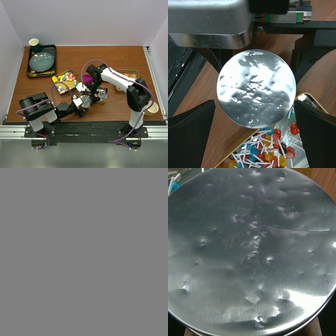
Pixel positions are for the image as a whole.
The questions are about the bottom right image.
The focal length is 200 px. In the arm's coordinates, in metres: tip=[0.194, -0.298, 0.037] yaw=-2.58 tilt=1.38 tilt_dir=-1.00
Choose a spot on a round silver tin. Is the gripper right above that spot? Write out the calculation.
Round silver tin: at (247, 253)
Spot straight below the gripper: (254, 273)
Offset right in the picture: about 0.002 m
Offset up in the picture: about -0.020 m (measured in the arm's xy plane; from this camera angle, the point appears above the landing spot)
Picture right, in the arm's axes = (cos(yaw), sin(yaw)) = (cos(-2.58), sin(-2.58)) = (-0.846, -0.533)
Picture up, in the arm's axes = (-sin(yaw), cos(yaw)) = (0.533, -0.846)
Move = offset right * picture right + offset up * picture up = 0.002 * (-0.846, -0.533) + (-0.020) * (0.533, -0.846) = (-0.012, 0.016) m
Goal = tip + move = (0.194, -0.298) + (-0.012, 0.016) = (0.182, -0.282) m
Length of the move = sqrt((-0.012)^2 + 0.016^2) = 0.02000 m
Lined up (within 0.02 m)? 0.02000 >= 0.02, so no
